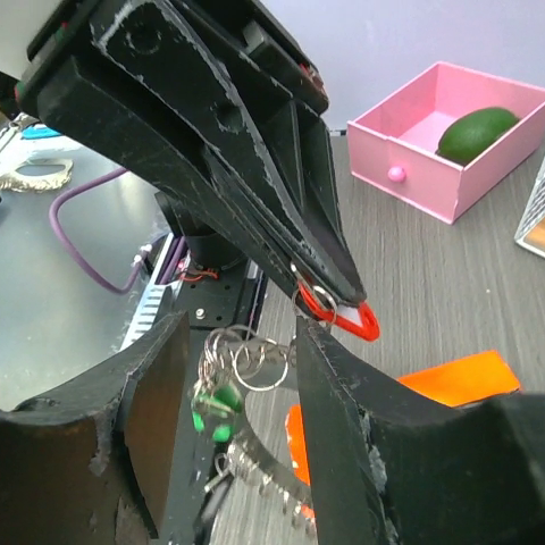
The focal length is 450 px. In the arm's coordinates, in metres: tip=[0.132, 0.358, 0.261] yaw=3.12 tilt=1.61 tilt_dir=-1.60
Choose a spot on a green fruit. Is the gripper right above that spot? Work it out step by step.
Green fruit: pixel (471, 133)
Where the gripper would land: (306, 514)
Offset right in the picture ~ 0.214 m
Offset up in the picture ~ 0.340 m
Picture right, in the arm's axes = (cos(yaw), sin(yaw)) = (cos(3.12), sin(3.12)) = (-1.000, 0.022)
Picture up, in the arm's axes = (-sin(yaw), cos(yaw)) = (-0.022, -1.000)
Move = offset right * picture right + offset up * picture up = 0.214 * (-1.000, 0.022) + 0.340 * (-0.022, -1.000) = (-0.221, -0.335) m
Target = tip + move = (0.132, 0.358) + (-0.221, -0.335) = (-0.089, 0.023) m
Length of the move = sqrt((-0.221)**2 + (-0.335)**2) = 0.401 m
Lined up (within 0.02 m)? 0.401 >= 0.02, so no
